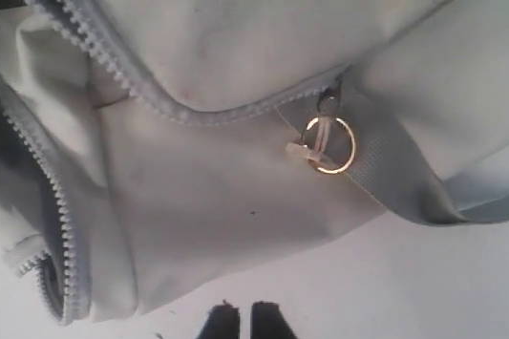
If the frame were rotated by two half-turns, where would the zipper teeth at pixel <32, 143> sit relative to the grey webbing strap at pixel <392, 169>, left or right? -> Left
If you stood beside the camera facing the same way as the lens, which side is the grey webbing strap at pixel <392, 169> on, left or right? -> Right
